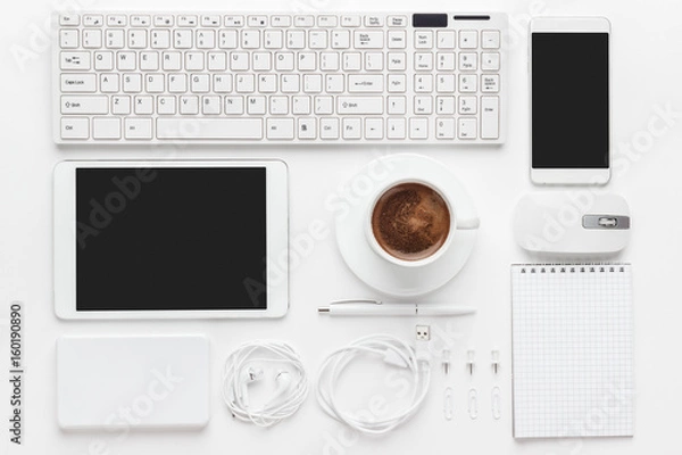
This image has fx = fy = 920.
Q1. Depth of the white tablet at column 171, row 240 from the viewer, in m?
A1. ~0.79 meters

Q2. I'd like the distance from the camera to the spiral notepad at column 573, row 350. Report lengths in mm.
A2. ~802 millimeters

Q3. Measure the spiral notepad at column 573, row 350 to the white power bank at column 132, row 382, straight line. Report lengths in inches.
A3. ~15 inches

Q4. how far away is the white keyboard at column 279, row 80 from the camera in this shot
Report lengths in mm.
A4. ~792 millimeters

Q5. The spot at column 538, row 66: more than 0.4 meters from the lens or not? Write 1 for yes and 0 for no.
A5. 1

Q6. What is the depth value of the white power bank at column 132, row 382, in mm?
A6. ~785 millimeters

